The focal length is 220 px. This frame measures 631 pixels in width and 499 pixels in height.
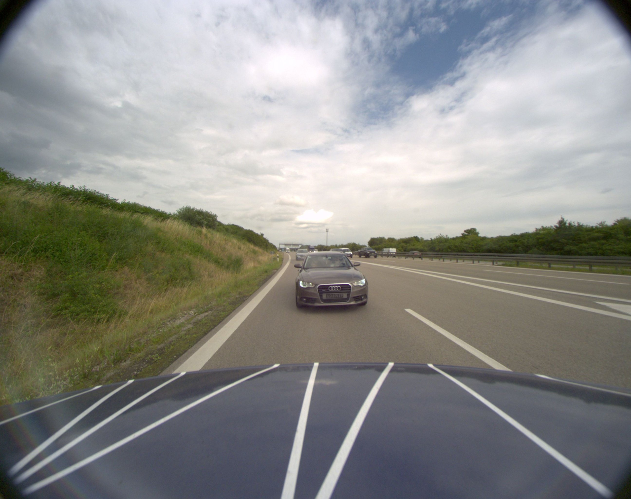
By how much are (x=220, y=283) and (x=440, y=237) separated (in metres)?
78.2

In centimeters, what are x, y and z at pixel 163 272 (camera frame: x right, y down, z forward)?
(-728, 96, 1054)

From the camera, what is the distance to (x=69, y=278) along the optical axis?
624 cm

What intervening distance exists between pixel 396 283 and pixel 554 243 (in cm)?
3596

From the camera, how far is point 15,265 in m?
5.92

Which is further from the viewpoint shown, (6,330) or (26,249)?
(26,249)

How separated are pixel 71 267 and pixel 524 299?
13.7 m

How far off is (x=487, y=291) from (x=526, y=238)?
37.9 meters

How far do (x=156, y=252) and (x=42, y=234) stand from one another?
16.8 ft

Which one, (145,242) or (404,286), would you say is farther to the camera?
(145,242)

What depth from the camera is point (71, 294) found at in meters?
5.71

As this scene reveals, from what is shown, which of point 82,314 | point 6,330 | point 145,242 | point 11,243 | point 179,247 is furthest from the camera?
point 179,247

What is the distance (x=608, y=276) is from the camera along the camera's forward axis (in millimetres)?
11442

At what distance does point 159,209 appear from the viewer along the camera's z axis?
1172 inches

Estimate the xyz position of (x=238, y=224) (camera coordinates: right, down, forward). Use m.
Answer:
(-26.18, -9.12, 74.52)

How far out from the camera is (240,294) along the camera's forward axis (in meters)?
8.66

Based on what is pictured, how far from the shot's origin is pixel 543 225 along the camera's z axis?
47.7m

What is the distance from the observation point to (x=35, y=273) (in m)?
6.27

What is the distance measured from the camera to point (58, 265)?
249 inches

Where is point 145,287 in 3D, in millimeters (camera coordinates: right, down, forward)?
(-6821, 1420, 8839)

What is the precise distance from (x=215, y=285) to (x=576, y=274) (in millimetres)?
20324

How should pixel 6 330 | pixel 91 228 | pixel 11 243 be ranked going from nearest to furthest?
pixel 6 330 < pixel 11 243 < pixel 91 228
